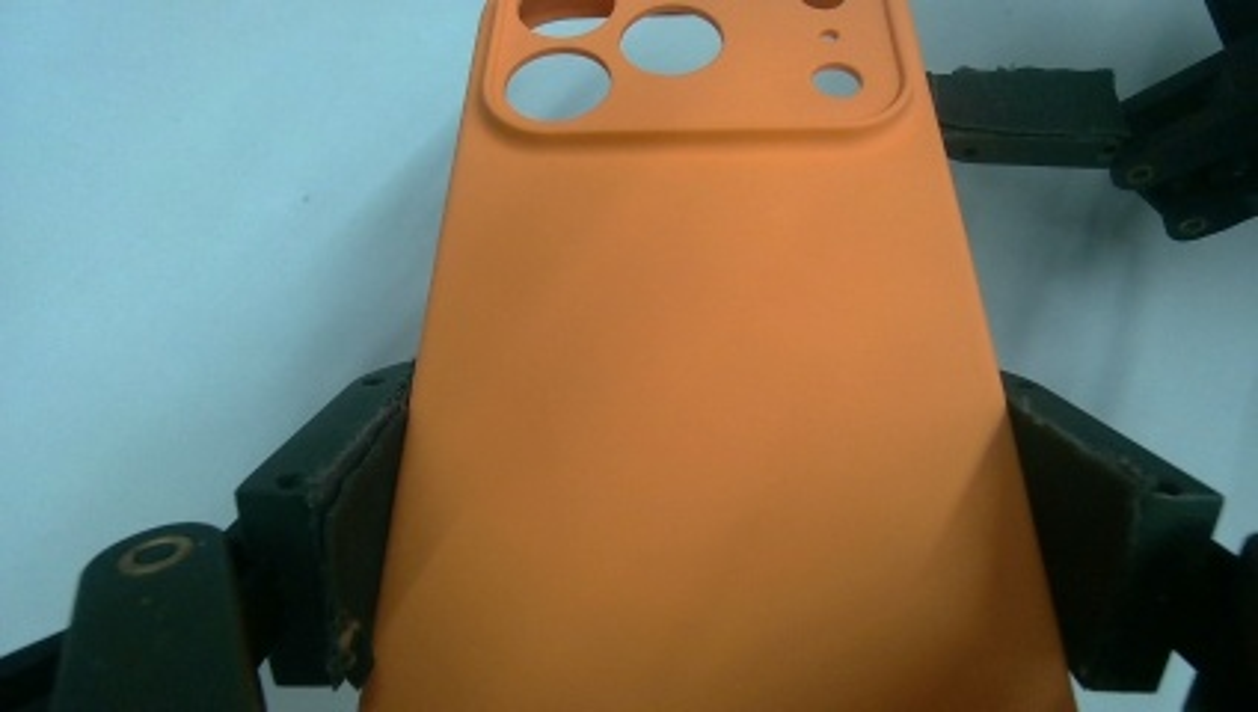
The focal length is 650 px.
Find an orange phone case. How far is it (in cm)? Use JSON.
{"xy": [713, 514], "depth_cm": 7.2}
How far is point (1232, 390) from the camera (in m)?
0.17
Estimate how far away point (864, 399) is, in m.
0.08
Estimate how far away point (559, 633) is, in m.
0.07
